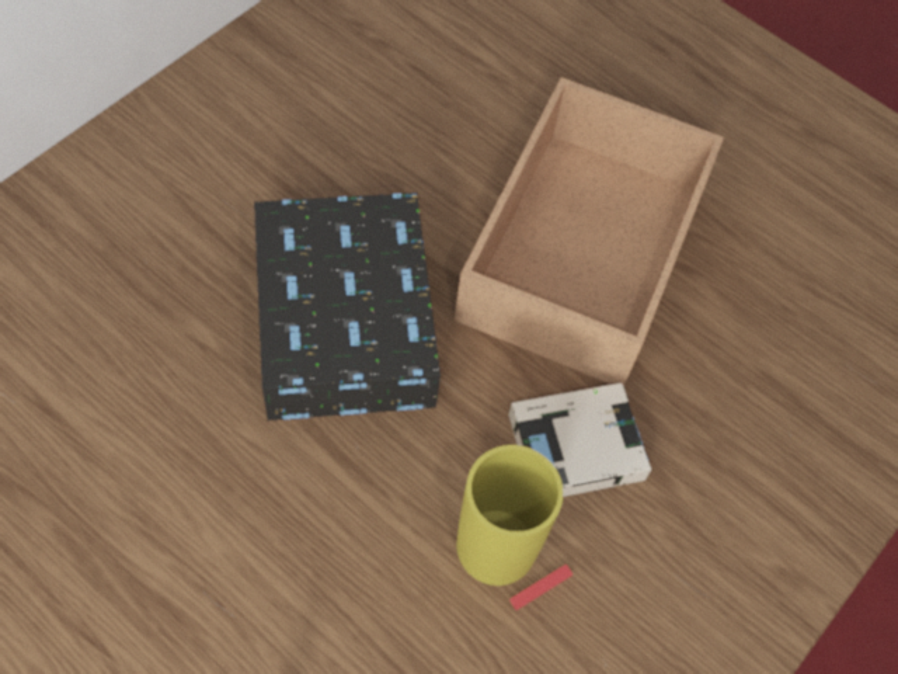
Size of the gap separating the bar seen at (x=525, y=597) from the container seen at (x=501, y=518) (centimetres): 1.1 centimetres
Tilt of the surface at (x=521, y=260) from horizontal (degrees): 0 degrees
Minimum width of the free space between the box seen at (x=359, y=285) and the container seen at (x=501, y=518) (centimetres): 11.0 centimetres
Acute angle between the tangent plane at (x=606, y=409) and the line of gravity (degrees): 90 degrees
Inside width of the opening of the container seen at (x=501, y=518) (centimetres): 7.0 centimetres
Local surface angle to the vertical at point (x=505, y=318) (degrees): 0 degrees
